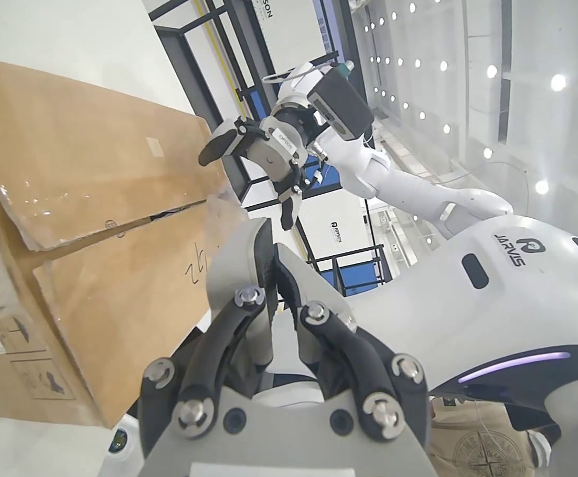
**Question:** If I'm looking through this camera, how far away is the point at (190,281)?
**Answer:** Maybe 27 centimetres.

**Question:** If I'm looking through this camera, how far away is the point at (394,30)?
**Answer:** Maybe 497 centimetres.

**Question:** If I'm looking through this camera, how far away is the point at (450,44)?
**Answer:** Maybe 412 centimetres.

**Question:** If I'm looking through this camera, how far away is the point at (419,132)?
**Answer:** Maybe 561 centimetres.

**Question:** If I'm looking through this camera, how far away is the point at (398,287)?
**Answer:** Maybe 47 centimetres.

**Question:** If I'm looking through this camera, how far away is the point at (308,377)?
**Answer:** Maybe 48 centimetres.

